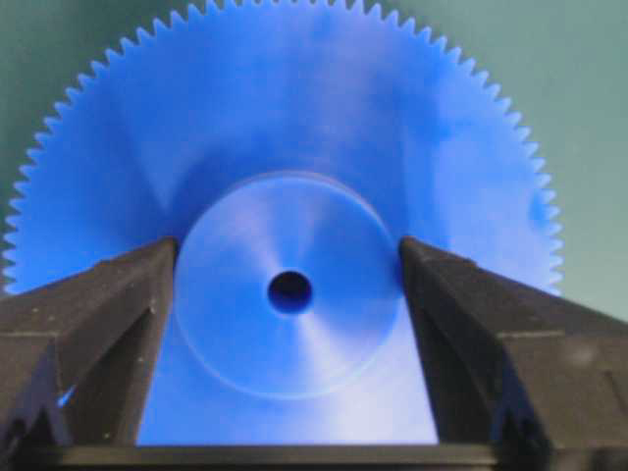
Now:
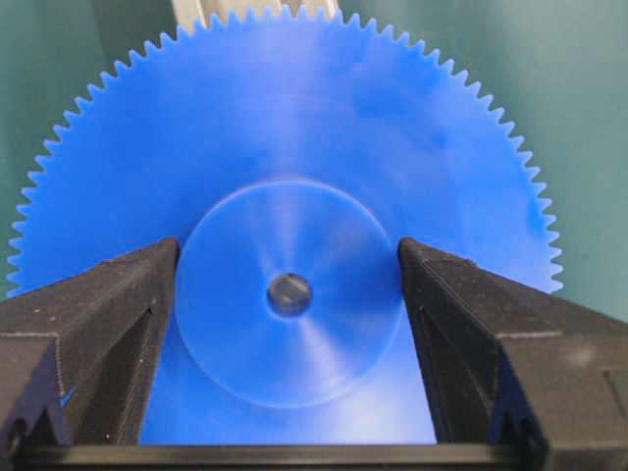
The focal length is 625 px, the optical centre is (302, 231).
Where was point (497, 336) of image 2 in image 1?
on the gripper
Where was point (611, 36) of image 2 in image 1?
out of view
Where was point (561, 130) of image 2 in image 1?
out of view
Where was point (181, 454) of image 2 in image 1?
on the gripper
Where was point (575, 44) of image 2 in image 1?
out of view
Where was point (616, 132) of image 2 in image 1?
out of view
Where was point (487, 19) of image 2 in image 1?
out of view
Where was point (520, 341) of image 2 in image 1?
on the gripper
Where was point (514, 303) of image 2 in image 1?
on the gripper
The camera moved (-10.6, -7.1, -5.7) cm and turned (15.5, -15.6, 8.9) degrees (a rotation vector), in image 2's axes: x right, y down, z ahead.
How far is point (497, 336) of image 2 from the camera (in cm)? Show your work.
Match in image 1: it moves with the camera, so can't triangulate
Depth ≈ 9.0 cm
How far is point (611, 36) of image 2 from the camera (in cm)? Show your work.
Match in image 1: out of view, so can't triangulate
Depth ≈ 24.0 cm
